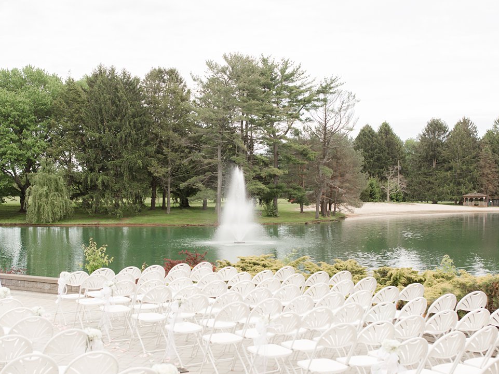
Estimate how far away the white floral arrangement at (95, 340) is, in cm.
437.1
